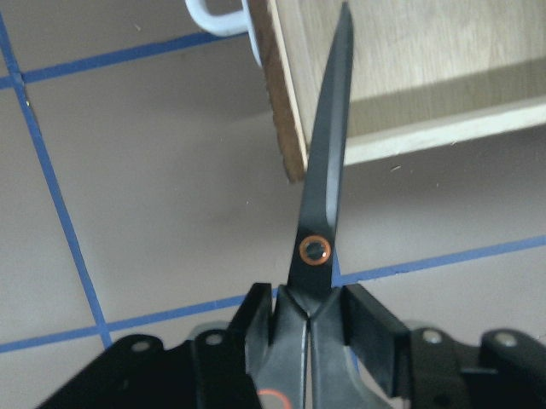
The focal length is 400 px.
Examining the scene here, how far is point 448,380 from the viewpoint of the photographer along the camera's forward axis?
0.283 ft

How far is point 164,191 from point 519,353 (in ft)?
1.011

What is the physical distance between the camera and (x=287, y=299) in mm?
142

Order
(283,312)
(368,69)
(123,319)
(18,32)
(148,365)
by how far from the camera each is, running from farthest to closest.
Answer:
(123,319)
(18,32)
(368,69)
(283,312)
(148,365)

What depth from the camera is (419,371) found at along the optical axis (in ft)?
0.293

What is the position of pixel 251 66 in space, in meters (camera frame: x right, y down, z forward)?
(-0.024, -0.115, 0.332)

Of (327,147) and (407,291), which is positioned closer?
(327,147)

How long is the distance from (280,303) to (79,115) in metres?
0.284

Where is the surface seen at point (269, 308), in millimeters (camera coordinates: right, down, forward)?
(-4, 38, 144)

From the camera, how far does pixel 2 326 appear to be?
15.12 inches

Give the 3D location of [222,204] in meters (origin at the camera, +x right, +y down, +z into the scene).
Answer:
(-0.052, 0.001, 0.358)

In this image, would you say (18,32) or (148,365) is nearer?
(148,365)

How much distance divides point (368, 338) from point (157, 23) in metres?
0.303

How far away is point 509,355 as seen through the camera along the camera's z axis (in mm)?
96

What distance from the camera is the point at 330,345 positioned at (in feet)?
0.438

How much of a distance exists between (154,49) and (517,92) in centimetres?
28.5

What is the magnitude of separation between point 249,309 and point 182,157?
9.75 inches

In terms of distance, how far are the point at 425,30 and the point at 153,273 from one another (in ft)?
0.998

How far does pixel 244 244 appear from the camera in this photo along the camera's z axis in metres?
0.367

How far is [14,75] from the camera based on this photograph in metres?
0.332

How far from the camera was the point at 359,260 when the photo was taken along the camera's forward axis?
1.221 feet

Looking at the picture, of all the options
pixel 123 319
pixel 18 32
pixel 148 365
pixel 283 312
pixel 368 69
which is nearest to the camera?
pixel 148 365

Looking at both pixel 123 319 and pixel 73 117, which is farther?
pixel 123 319
